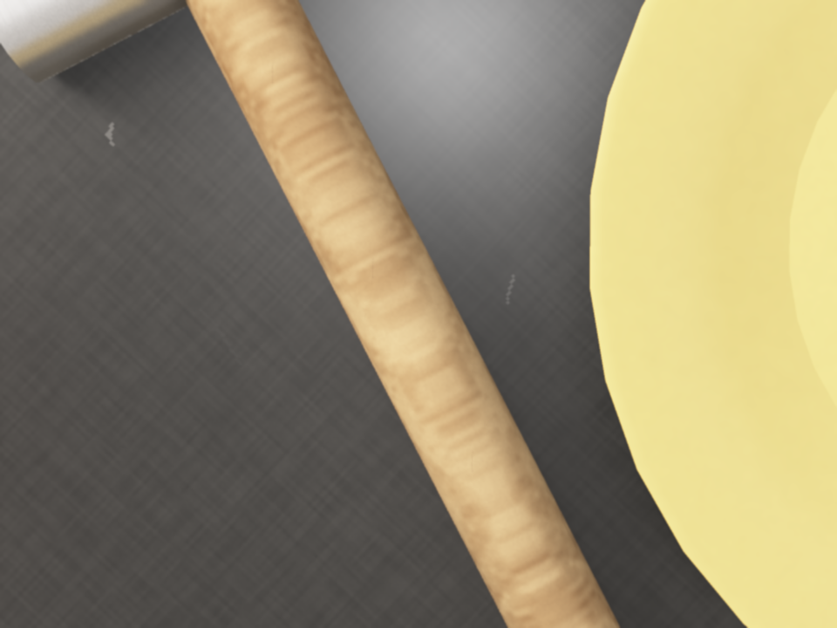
lens-to-point column 651, row 154 distance: 23.6 cm.
direct distance point column 651, row 154–point column 802, row 264: 5.2 cm.
sensor-to-point column 772, row 323 distance: 24.9 cm.
point column 130, row 444 depth estimate: 25.6 cm.
distance camera to point column 9, row 304: 25.5 cm.
lens-to-point column 665, row 260 distance: 23.9 cm.
